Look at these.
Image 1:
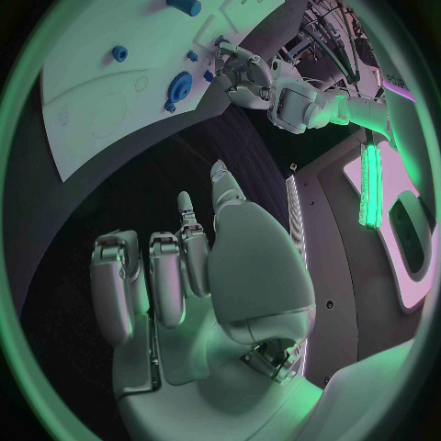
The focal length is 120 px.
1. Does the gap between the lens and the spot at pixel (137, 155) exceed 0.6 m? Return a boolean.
false
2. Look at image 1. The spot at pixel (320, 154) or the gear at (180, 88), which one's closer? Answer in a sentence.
The gear at (180, 88) is closer.
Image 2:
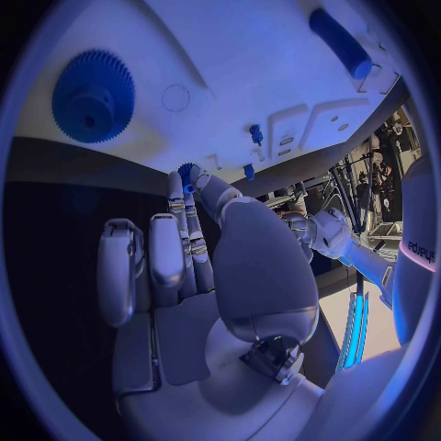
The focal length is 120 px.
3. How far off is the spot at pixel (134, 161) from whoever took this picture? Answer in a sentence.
Its depth is about 0.13 m.
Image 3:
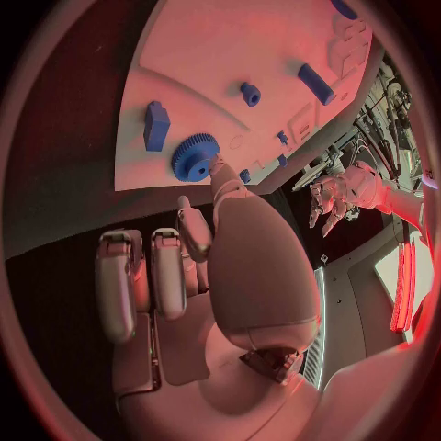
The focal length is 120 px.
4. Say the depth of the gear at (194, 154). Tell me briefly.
About 0.12 m.
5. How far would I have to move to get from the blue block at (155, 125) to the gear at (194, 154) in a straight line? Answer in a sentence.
The distance is about 0.06 m.
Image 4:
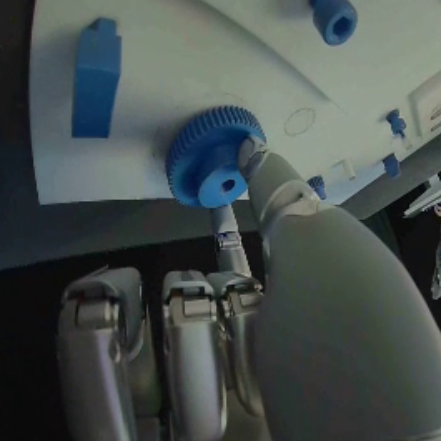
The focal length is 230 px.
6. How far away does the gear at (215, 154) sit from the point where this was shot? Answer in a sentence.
I'd say 0.12 m.
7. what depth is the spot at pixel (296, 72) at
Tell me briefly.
Estimated at 0.10 m.
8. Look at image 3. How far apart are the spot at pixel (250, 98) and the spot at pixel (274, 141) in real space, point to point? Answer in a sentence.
The distance is about 0.16 m.
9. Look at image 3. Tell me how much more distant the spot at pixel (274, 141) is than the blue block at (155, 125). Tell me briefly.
Roughly 0.14 m farther from the camera.
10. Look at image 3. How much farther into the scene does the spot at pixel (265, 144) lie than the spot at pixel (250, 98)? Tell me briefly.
0.13 m, approximately.
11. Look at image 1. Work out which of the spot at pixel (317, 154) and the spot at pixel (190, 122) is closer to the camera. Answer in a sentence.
The spot at pixel (190, 122) is nearer.
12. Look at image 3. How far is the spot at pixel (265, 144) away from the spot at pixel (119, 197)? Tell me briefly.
roughly 0.25 m
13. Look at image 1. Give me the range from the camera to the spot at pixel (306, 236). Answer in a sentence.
Its depth is about 1.41 m.
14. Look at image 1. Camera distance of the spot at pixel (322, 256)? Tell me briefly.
Approximately 1.11 m.
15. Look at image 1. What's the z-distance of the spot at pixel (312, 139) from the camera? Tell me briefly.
1.86 m.
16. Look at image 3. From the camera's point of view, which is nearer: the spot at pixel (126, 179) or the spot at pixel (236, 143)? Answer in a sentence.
I'd say the spot at pixel (126, 179).
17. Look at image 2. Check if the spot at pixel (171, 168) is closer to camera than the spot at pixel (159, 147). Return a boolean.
false
